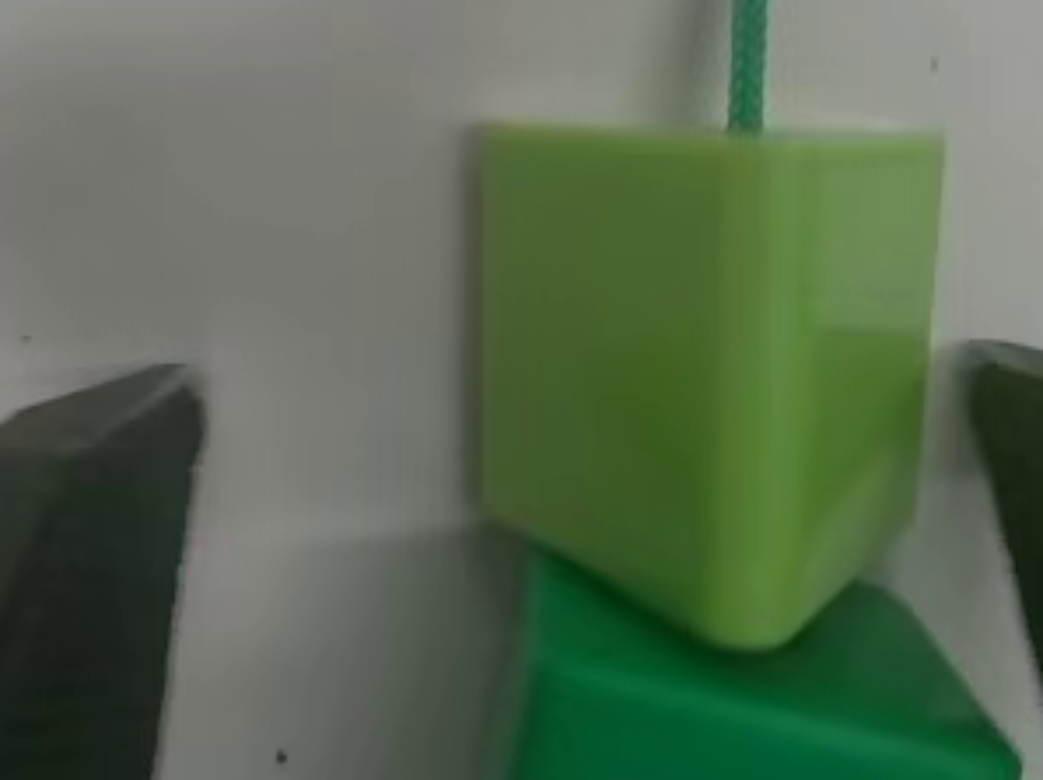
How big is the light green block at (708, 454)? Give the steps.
Actual span ≈ 3.1 cm
Opposite edges: (706, 637), (712, 130)
Apparent span = sqrt((712 - 706)^2 + (637 - 130)^2) = 507 px
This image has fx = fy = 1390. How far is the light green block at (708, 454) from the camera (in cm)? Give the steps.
Depth = focal length * actual span / apparent span = 1390 * 3.1 / 507 = 8.5 cm
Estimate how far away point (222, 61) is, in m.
0.106
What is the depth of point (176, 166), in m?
0.107
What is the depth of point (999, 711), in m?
0.109
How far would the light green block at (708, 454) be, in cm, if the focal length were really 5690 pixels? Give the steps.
Depth = focal length * actual span / apparent span = 5690 * 3.1 / 507 = 34.8 cm
